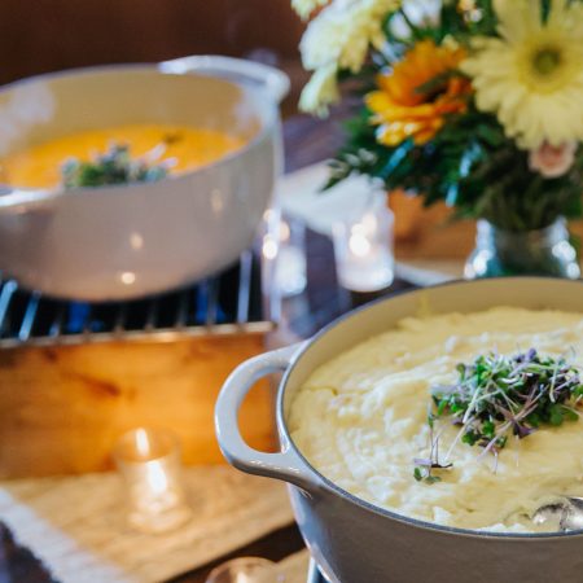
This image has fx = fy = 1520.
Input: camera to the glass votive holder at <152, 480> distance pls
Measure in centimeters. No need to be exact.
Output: 103 cm
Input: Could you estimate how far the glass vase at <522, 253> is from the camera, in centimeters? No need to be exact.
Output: 110 cm
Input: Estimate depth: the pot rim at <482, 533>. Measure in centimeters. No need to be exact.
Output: 76 cm
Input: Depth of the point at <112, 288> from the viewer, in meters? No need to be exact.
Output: 1.05 m
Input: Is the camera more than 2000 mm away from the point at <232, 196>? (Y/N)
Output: N
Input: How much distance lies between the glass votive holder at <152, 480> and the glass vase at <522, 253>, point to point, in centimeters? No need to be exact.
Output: 31 cm
